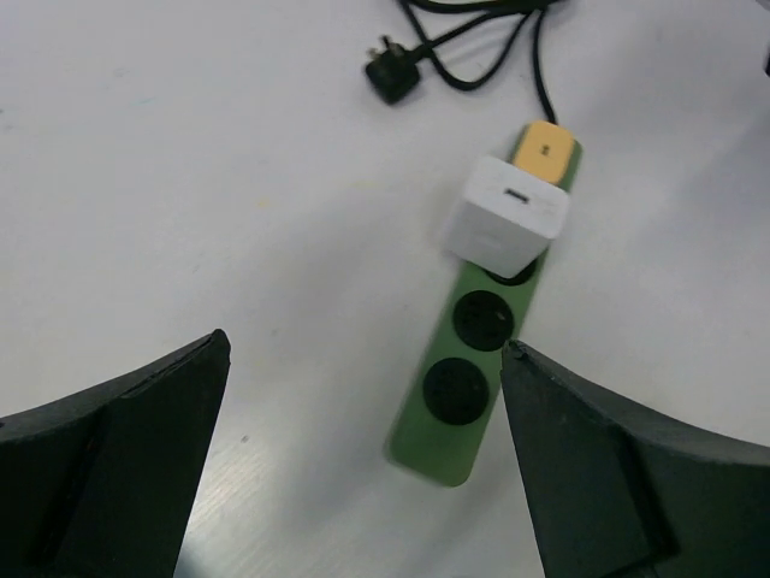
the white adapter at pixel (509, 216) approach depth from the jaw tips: 3.8 in
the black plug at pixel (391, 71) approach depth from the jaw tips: 10.2 in
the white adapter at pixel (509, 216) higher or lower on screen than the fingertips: higher
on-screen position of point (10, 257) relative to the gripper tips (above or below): above
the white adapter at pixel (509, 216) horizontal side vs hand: right
